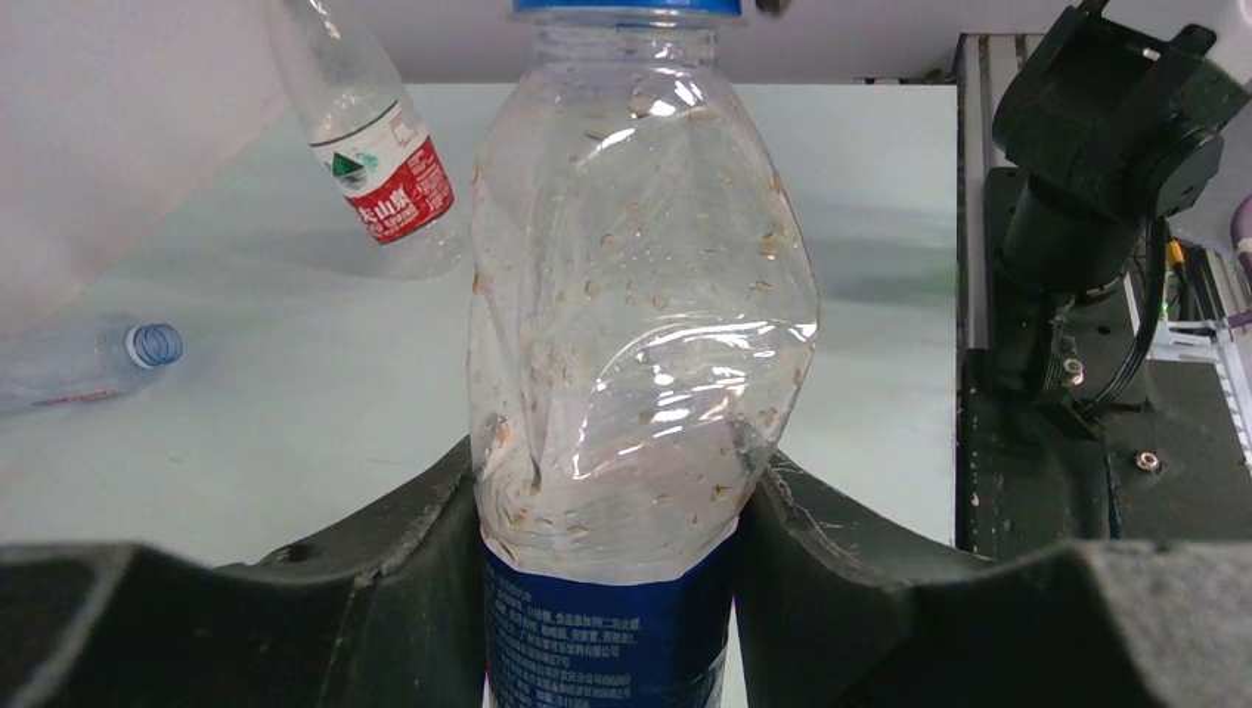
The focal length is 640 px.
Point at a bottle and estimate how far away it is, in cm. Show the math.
Pixel: (358, 117)
Edge pixels: (316, 157), (414, 106)
Span in pixels = √((414 - 316)² + (157 - 106)²) = 110 px
Actual span ≈ 7.1 cm
Distance = focal length · actual span / span in pixels = 640 · 7.1 / 110 = 41.3 cm
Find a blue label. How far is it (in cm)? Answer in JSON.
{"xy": [597, 645], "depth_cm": 9.3}
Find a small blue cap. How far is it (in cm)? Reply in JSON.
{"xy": [158, 342], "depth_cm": 44.3}
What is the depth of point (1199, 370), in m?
0.329
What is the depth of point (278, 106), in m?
0.747
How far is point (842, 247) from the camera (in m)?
0.437
